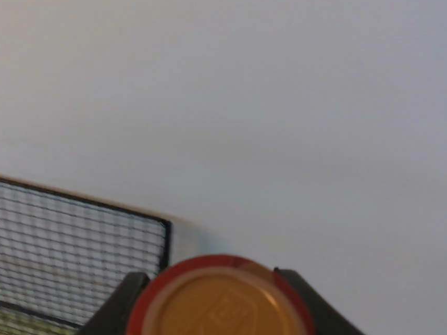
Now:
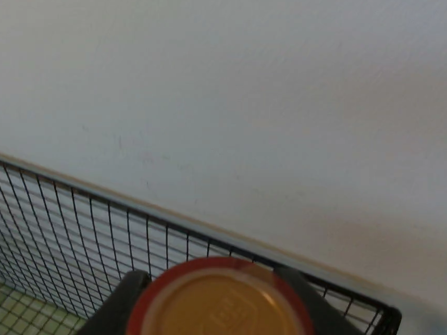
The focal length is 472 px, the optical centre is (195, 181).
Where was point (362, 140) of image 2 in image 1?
[124, 111]
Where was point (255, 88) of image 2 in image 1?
[61, 84]
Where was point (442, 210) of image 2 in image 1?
[173, 149]
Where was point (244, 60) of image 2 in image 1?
[52, 68]
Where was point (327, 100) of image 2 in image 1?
[101, 89]
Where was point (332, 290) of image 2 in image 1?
[131, 216]
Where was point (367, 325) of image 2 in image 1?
[156, 237]
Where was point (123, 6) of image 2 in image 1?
out of view
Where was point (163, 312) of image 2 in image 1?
on the gripper
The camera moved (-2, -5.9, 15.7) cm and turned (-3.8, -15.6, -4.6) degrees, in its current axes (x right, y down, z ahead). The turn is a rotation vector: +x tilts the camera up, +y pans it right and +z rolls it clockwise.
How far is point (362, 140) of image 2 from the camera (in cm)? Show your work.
Same point in image 1: (124, 111)
Lens distortion: small
Without the rotation = (124, 111) rotated by (3.8, 15.6, 4.6) degrees = (260, 78)
Parallax in x = 260 - 362 = -102 px
Pixels from centre = 260 - 195 = 65 px
Depth = (focal length * move right - pixels from centre * move ahead) / parallax = (472 * (-2) - 65 * 15.7) / (-102) = (-944 - 1020.5) / (-102) = -1964.5 / (-102) = 19.3 cm
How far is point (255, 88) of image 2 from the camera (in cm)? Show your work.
Same point in image 1: (61, 84)
Lens distortion: small
Without the rotation = (61, 84) rotated by (3.8, 15.6, 4.6) degrees = (201, 50)
Parallax in x = 201 - 255 = -54 px
Pixels from centre = 201 - 195 = 6 px
Depth = (focal length * move right - pixels from centre * move ahead) / parallax = (472 * (-2) - 6 * 15.7) / (-54) = (-944 - 94.2) / (-54) = -1038.2 / (-54) = 19.2 cm
